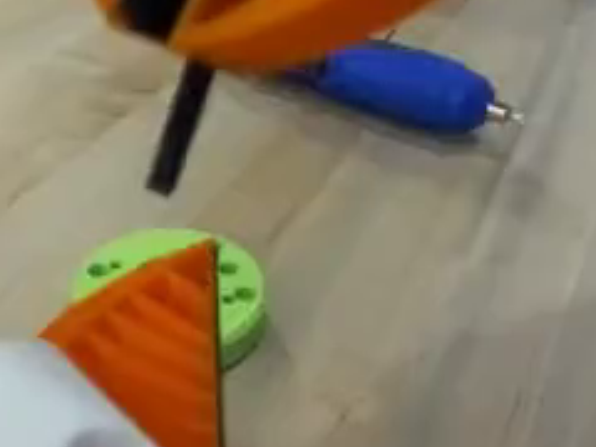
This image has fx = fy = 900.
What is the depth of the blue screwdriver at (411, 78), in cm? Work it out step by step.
Physical span ≈ 4.7 cm
Edges: (397, 123), (421, 50)
Apparent span = √((421 - 397)² + (123 - 50)²) = 77 px
Depth = focal length · physical span / apparent span = 900 · 4.7 / 77 = 54.9 cm
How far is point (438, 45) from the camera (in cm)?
68.5
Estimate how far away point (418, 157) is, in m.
0.552
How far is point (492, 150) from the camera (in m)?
0.566
